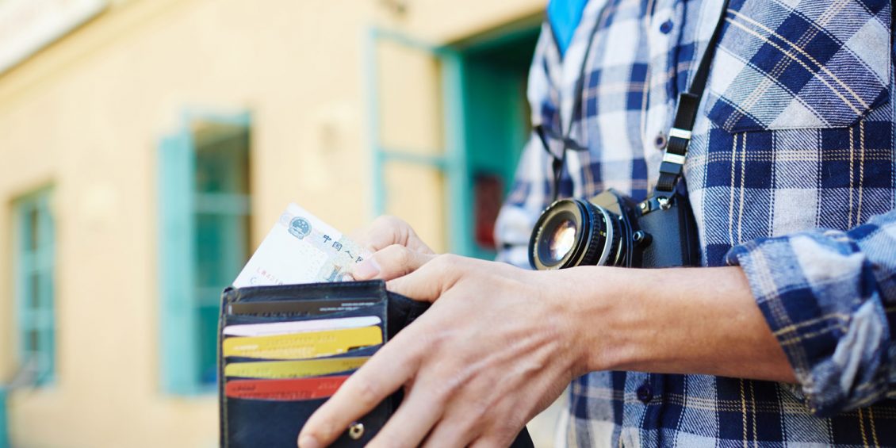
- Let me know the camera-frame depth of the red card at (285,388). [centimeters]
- 55.2 cm
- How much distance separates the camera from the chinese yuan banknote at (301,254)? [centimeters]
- 63.3 cm
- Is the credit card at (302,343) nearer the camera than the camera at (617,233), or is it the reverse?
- The credit card
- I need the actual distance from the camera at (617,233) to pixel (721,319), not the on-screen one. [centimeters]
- 12.7 cm
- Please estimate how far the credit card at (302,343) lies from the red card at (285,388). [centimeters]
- 2.5 cm
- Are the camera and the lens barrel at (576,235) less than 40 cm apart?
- No
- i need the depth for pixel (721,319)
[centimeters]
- 54.8 cm
